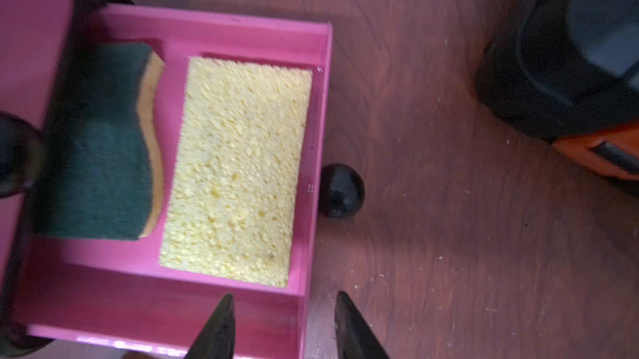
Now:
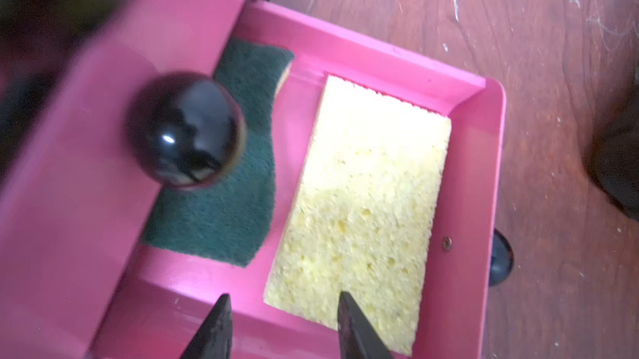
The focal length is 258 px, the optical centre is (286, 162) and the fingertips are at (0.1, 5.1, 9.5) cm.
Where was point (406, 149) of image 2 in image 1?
[268, 110]
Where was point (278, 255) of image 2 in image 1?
[166, 225]
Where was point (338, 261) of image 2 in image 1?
[215, 221]
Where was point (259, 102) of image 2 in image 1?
[122, 99]
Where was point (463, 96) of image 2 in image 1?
[320, 45]
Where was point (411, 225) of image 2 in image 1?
[277, 179]
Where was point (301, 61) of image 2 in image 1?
[170, 48]
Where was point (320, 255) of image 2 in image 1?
[199, 219]
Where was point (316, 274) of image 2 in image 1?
[198, 235]
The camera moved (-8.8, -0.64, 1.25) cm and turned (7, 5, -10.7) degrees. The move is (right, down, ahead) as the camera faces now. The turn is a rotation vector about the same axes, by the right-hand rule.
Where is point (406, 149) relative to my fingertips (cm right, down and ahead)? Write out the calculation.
Match in image 1: (268, 110)
Lens distortion: small
With the camera's turn undone = (268, 110) rotated by (-7, -5, 10.7) degrees = (253, 137)
Shift in x = 253 - 406 = -153 px
Pixels from centre = 253 - 286 = -33 px
Depth = (focal length × move right - pixels from centre × move ahead) / shift = (258 × (-8.8) - (-33) × 1.25) / (-153) = (-2270.4 - (-41.25)) / (-153) = -2229.15 / (-153) = 14.6 cm
Right of the camera = (x - centre x) × depth / focal length = (406 - 286) × 14.6 / 258 = 6.8 cm
Down from the camera = (y - centre y) × depth / focal length = (149 - 162) × 14.6 / 258 = -0.7 cm
From the fingertips = (right, down, depth) - fingertips = (6.8, -0.7, 14.6) - (0.1, 5.1, 9.5) = (6.7, -5.8, 5.1) cm
Would closing now pinch that exact spot? no
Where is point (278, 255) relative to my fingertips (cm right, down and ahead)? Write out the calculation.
Match in image 1: (166, 225)
Lens distortion: small
With the camera's turn undone = (166, 225) rotated by (-7, -5, 10.7) degrees = (119, 235)
Shift in x = 119 - 278 = -159 px
Pixels from centre = 119 - 286 = -167 px
Depth = (focal length × move right - pixels from centre × move ahead) / shift = (258 × (-8.8) - (-167) × 1.25) / (-159) = (-2270.4 - (-208.75)) / (-159) = -2061.65 / (-159) = 13.0 cm
Right of the camera ≈ -0.4 cm
Down from the camera ≈ 4.3 cm
From the fingertips = (right, down, depth) - fingertips = (-0.4, 4.3, 13.0) - (0.1, 5.1, 9.5) = (-0.5, -0.8, 3.5) cm
Would closing now pinch that exact spot? no
